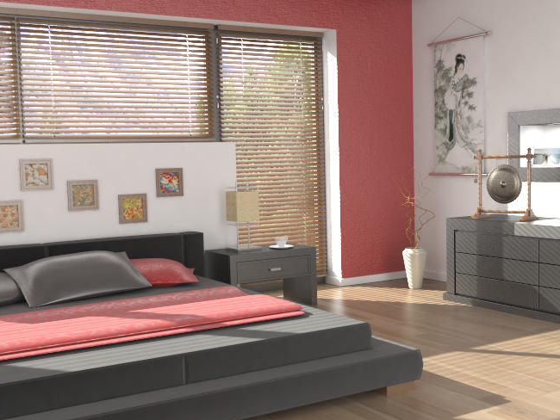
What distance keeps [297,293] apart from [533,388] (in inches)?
98.4

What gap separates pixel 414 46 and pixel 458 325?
282 cm

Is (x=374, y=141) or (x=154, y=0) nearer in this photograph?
(x=154, y=0)

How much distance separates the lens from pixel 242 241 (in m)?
6.05

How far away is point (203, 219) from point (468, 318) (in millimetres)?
1991

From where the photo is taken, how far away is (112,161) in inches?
205

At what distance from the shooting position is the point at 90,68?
214 inches

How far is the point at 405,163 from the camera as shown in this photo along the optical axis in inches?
261

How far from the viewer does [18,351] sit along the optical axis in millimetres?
3027

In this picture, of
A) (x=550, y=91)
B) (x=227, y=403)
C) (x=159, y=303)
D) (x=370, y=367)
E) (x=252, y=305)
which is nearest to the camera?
(x=227, y=403)

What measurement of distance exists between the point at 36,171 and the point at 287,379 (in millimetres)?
2618

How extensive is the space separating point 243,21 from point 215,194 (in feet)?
4.38

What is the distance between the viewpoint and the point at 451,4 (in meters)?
6.18

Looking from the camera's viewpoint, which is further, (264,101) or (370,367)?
(264,101)

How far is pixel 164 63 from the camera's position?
5655 millimetres

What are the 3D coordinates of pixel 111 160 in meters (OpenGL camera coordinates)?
(-1.14, 0.33, -5.19)

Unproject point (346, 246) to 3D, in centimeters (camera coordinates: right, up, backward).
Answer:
(56, -31, -635)

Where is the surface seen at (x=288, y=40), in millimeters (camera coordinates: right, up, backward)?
(68, 1379, -6247)

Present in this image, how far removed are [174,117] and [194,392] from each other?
3.15 metres

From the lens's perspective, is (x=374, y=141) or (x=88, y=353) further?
(x=374, y=141)

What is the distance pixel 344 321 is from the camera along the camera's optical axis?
3.52 meters

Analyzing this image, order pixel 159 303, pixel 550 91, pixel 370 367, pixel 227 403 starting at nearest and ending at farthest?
pixel 227 403, pixel 370 367, pixel 159 303, pixel 550 91

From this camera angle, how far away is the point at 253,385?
3.01m
